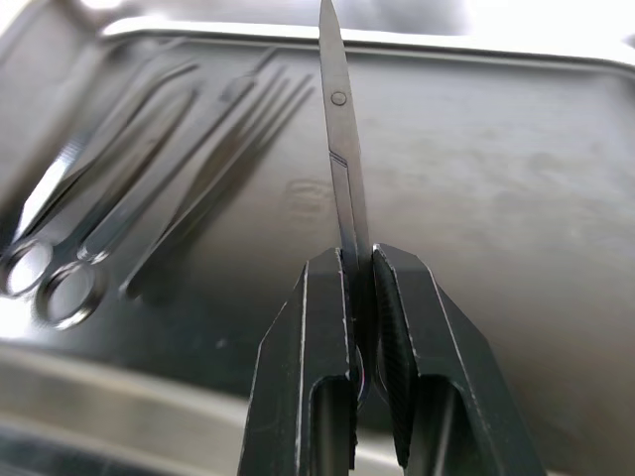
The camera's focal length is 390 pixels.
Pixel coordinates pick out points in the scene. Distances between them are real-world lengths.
Prompt: Estimate the distance that separates the spot at pixel (27, 198) and the spot at pixel (289, 355).
Response: I'd say 15.9 centimeters.

Prompt: Estimate the distance that separates the spot at pixel (55, 103) and the spot at pixel (330, 18).
Response: I'd say 14.1 centimeters.

Prompt: Estimate the distance that separates the spot at pixel (436, 304) and the spot at pixel (397, 415).
Response: I'd say 2.0 centimeters.

Prompt: What distance separates the spot at pixel (55, 103) from the camera?
Response: It's about 18.0 centimeters away.

Prompt: Camera distance of the spot at pixel (330, 18)?
Response: It's 11.8 centimeters away.

Prompt: How far into the scene is the spot at pixel (289, 355), counting from the camera?
Response: That's 6.2 centimeters.

Prompt: Depth to the spot at pixel (436, 304), please.
Response: Looks like 6.9 centimeters.

